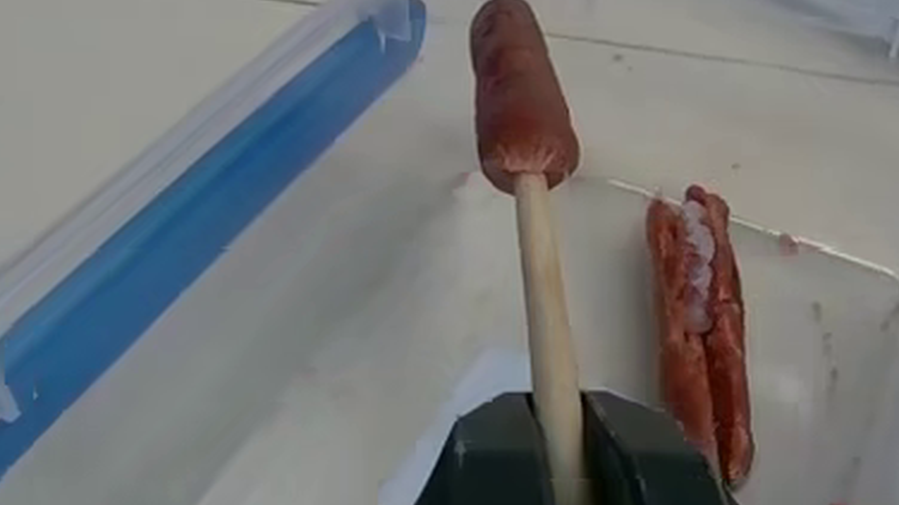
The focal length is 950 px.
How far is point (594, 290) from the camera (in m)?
0.22
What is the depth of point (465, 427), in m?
0.08
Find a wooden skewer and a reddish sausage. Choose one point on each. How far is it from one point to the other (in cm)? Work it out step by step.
Wooden skewer: pixel (551, 302), depth ~ 11.1 cm
Reddish sausage: pixel (522, 92), depth ~ 16.0 cm
Offset in the image plane ~ 3.9 cm
Depth offset = 16.0 - 11.1 = 4.9 cm
Total distance = sqrt(offset in the image plane**2 + depth offset**2) = sqrt(3.9**2 + 4.9**2) = 6.3 cm
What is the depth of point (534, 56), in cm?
17.2
